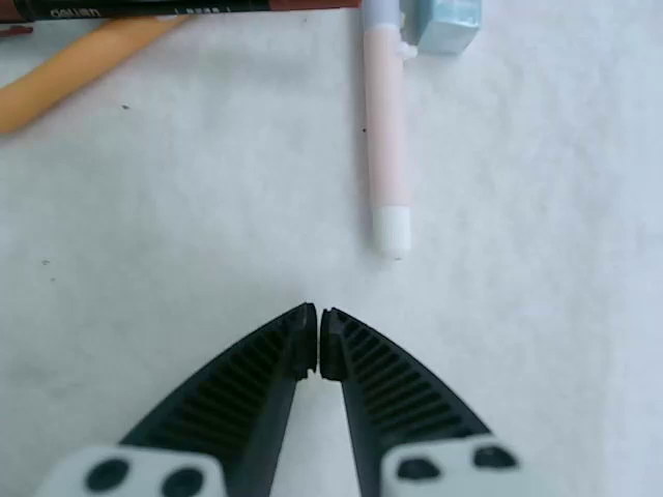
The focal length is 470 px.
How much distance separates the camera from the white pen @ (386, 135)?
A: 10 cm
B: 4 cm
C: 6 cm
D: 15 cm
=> D
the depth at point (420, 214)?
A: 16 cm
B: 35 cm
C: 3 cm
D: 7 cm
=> A
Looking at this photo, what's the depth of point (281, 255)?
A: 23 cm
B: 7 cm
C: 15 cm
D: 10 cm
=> C
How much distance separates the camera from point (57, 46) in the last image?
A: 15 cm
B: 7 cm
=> A
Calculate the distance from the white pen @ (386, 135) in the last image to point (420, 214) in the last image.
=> 3 cm
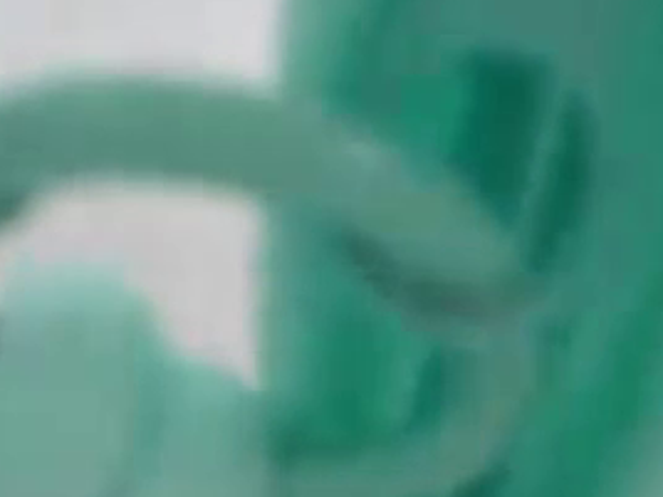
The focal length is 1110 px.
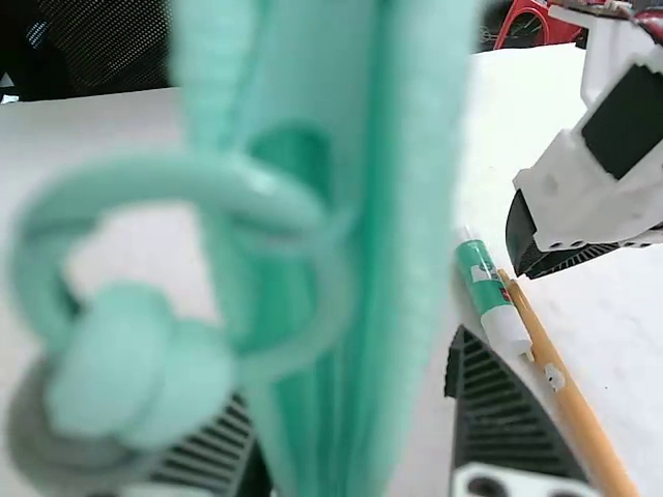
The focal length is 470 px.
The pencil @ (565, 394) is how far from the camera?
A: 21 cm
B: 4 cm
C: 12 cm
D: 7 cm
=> A
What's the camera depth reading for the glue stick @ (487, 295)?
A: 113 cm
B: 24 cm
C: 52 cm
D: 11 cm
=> B
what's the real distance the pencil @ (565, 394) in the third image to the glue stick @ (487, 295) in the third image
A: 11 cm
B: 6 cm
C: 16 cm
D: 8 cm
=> B
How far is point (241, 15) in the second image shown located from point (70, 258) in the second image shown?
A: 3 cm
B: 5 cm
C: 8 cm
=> C
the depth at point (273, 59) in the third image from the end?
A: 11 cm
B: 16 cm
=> B
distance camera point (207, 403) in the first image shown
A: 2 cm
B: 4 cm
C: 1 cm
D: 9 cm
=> D
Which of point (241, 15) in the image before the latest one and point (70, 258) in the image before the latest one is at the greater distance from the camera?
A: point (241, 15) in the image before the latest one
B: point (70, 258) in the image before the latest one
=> A
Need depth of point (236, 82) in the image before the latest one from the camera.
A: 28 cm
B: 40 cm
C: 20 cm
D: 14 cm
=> A
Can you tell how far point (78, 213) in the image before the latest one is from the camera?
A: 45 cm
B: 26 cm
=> B
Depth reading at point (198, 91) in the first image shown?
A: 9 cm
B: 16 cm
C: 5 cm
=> B
